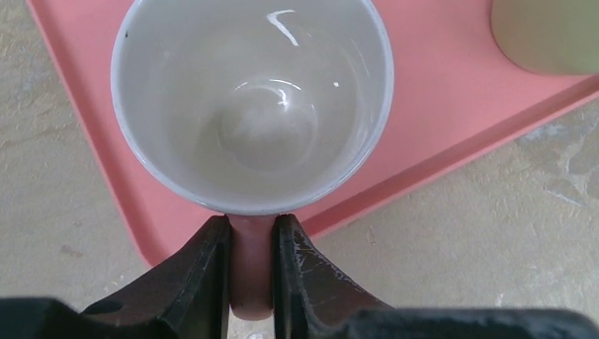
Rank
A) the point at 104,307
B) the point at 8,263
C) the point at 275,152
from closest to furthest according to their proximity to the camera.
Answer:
the point at 104,307
the point at 275,152
the point at 8,263

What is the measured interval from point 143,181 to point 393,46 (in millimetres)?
150

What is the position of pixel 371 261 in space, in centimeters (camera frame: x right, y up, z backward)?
(3.6, -4.7, -22.2)

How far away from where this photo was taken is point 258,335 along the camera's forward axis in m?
0.219

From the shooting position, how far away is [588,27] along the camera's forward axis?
0.160 m

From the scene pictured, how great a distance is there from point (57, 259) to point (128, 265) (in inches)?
1.49

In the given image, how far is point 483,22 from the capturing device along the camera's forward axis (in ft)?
0.751

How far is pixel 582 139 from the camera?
22.9 centimetres

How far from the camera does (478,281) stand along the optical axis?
223 mm

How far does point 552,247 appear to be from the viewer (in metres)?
0.225

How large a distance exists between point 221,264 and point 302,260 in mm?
22

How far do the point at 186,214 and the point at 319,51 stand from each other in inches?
4.52

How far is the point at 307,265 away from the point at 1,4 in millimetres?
242

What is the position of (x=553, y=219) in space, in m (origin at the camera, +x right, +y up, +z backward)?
(0.130, -0.026, -0.226)

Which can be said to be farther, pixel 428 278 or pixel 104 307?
pixel 428 278

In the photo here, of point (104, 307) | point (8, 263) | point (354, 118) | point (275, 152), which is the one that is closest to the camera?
point (104, 307)

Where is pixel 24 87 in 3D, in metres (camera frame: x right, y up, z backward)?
(-0.152, 0.045, -0.222)

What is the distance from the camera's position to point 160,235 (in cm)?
21.7

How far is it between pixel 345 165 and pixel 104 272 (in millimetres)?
159

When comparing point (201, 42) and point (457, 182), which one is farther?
point (457, 182)

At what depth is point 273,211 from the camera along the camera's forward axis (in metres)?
0.117

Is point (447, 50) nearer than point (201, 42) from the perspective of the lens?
No

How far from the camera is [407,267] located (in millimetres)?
222
